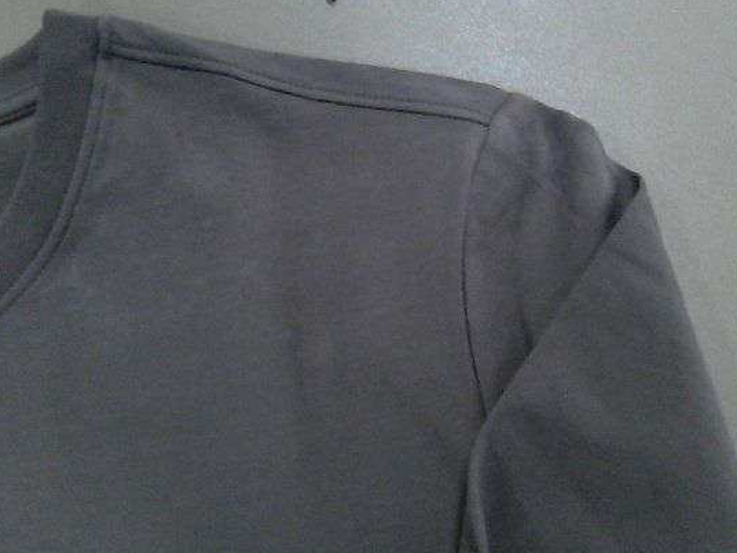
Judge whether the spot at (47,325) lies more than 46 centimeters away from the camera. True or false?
false
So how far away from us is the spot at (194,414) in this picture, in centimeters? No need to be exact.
It's roughly 18 centimeters from the lens.
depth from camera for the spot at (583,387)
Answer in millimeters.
Estimated at 172 millimeters.
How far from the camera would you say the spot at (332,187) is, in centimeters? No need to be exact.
Roughly 20 centimeters from the viewpoint.
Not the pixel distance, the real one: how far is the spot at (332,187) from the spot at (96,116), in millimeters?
About 82 millimeters.
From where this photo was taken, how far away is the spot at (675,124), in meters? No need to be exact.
Around 0.20 meters.
